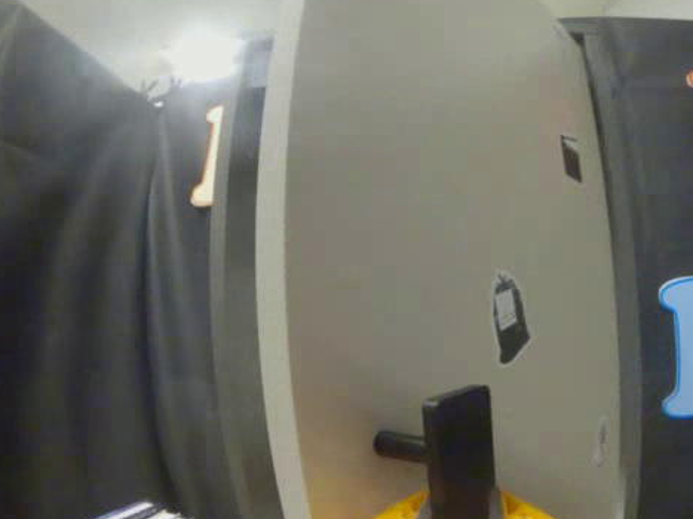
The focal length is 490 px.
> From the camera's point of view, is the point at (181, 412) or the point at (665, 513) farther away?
the point at (181, 412)
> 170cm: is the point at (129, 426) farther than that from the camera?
no
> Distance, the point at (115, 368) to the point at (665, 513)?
123.7cm
